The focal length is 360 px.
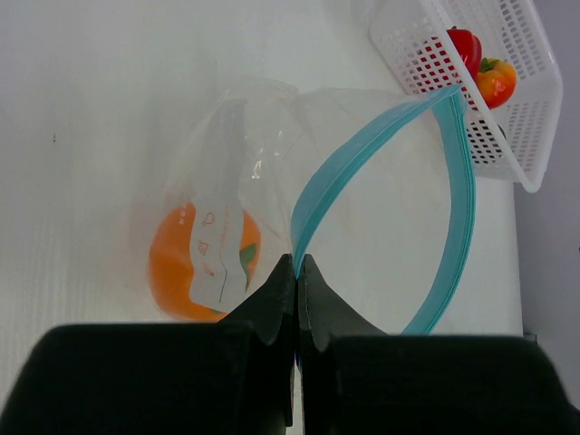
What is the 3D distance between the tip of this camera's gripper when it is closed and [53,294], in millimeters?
192

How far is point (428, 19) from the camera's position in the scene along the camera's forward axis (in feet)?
1.21

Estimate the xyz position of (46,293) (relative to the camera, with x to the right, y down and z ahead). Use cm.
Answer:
(-16.9, 5.1, 23.8)

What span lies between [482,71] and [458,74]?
14.8 cm

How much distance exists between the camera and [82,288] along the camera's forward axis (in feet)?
0.82

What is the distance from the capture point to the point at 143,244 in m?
0.28

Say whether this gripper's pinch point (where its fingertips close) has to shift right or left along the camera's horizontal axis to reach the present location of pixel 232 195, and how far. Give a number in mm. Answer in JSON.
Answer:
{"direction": "left", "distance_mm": 57}

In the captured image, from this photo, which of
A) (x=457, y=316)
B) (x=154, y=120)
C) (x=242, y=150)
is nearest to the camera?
(x=154, y=120)

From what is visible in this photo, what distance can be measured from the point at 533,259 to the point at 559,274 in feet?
0.16

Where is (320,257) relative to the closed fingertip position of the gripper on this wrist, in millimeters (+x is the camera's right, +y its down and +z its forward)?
(26, 23, 224)

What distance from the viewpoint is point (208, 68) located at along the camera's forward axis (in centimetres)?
32.0

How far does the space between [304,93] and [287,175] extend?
0.322 feet

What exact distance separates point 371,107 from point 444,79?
0.301ft

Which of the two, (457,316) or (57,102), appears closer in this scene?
(57,102)

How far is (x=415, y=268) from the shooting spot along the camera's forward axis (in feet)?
1.49

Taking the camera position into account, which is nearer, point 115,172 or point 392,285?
point 115,172

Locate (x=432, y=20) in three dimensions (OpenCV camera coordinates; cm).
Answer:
(14.3, -20.5, 36.3)

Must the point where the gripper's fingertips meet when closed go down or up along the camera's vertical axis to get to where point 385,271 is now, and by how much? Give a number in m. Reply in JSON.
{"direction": "down", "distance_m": 0.046}

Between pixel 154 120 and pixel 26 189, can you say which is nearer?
pixel 26 189

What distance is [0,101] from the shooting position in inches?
9.05

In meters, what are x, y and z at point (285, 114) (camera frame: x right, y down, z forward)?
(-0.010, -0.107, 0.365)

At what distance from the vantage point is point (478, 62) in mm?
470

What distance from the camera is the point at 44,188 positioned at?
0.790 feet

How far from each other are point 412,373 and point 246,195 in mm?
301

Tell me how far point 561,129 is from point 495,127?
13.86 inches

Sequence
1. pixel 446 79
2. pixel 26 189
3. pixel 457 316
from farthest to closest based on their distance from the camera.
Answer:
pixel 457 316 → pixel 446 79 → pixel 26 189

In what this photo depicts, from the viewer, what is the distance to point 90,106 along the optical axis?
0.855 feet
